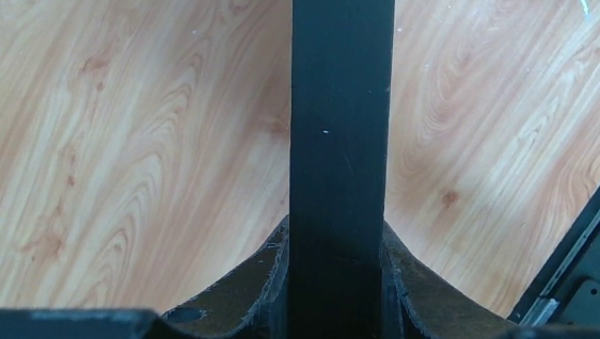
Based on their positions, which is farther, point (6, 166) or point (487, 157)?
point (6, 166)

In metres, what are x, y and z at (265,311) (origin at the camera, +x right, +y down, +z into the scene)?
(-0.006, 0.024, 0.079)

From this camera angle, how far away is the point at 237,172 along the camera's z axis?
1.452 ft

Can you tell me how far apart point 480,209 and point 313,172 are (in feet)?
1.241

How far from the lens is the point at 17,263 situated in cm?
48.1

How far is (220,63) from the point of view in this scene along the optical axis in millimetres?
426

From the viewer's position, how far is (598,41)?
0.388 metres

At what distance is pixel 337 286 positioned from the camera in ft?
0.316

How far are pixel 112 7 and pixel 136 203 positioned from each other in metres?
0.180

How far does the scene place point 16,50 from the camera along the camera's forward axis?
44.2 centimetres

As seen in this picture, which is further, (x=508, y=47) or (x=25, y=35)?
(x=25, y=35)

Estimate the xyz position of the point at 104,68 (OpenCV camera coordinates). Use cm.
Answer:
(-17.8, -9.2, 43.8)

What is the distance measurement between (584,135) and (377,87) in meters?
0.404

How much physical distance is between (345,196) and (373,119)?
0.053 ft

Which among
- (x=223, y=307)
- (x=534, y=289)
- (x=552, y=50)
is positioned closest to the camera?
(x=223, y=307)

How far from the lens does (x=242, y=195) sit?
0.446 metres

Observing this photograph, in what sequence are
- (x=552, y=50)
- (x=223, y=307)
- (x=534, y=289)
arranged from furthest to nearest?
(x=534, y=289), (x=552, y=50), (x=223, y=307)

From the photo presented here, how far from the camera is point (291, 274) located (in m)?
0.104

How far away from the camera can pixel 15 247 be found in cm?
47.8

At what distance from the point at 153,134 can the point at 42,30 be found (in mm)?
135

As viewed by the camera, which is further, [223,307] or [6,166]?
[6,166]

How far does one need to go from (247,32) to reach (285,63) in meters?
0.044

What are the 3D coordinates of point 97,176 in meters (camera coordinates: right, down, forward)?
(-0.192, 0.007, 0.457)
